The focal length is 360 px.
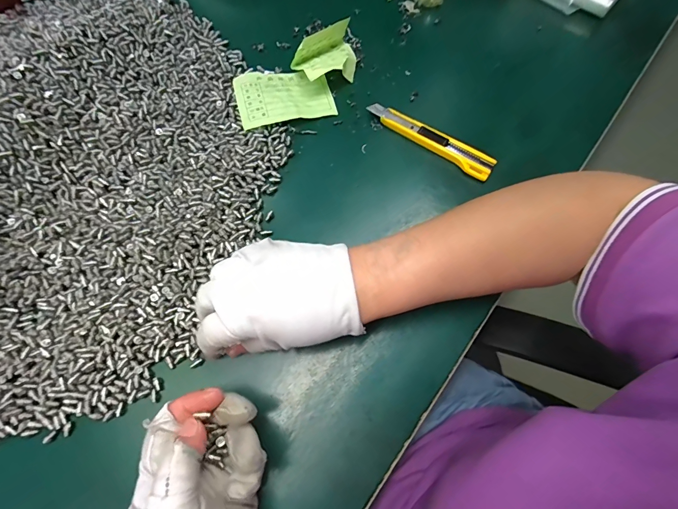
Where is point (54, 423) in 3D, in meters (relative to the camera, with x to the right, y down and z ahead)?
(-0.209, 0.124, 0.261)

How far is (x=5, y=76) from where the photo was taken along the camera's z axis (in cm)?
31.5

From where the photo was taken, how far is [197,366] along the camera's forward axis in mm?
273

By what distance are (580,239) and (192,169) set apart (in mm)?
319

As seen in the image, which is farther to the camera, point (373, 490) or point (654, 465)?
point (373, 490)

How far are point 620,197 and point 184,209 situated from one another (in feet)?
1.115

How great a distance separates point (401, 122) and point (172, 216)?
225 mm

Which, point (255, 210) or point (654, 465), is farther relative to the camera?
point (255, 210)

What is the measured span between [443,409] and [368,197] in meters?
0.275

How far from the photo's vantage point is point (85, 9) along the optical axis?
371 millimetres

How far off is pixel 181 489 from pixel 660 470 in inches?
9.59

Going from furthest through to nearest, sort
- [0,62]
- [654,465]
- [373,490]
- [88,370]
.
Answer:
1. [0,62]
2. [88,370]
3. [373,490]
4. [654,465]

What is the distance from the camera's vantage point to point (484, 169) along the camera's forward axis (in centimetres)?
31.8

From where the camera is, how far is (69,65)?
0.339 meters

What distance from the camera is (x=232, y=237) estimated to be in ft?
1.000

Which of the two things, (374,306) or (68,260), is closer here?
(374,306)

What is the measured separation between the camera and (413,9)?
39.0 centimetres

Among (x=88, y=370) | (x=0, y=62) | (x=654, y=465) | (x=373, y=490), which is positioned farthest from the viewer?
(x=0, y=62)

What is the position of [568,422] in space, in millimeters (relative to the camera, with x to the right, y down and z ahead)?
(146, 107, 227)

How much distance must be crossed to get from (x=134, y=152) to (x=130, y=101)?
0.060 metres

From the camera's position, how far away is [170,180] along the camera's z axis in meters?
0.322

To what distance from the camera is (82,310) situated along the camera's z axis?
0.923ft

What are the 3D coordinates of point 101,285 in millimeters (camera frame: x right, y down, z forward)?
(-192, 25, 288)
